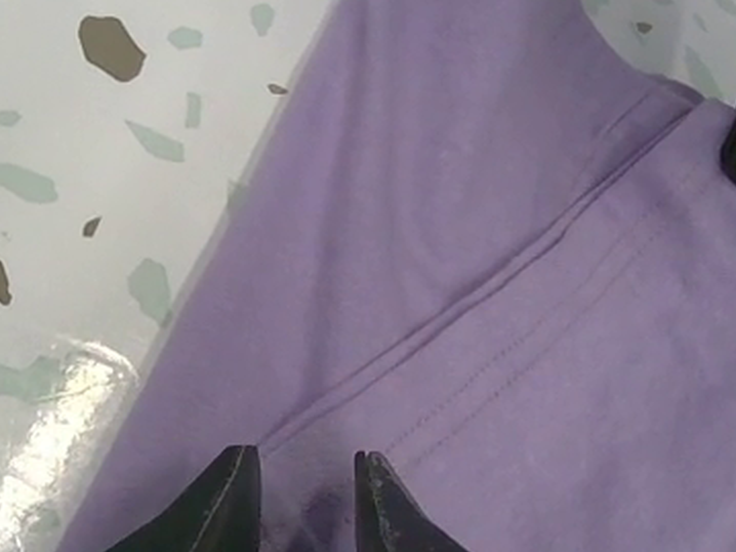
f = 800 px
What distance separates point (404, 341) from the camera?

About 183 mm.

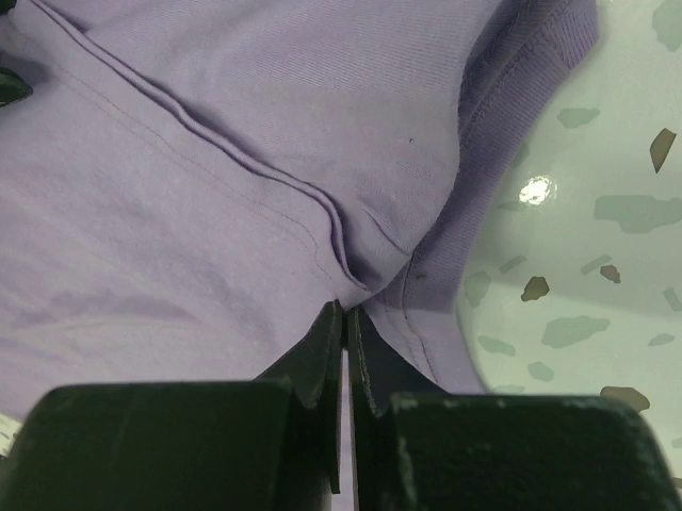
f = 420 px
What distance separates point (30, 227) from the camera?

About 226 mm.

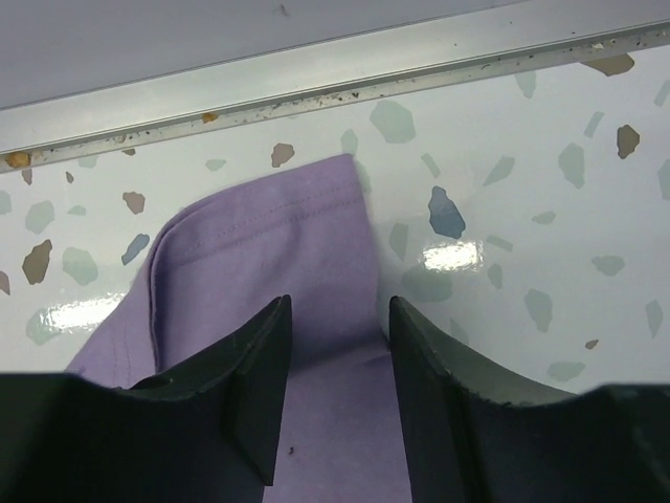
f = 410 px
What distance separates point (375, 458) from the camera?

About 166 mm.

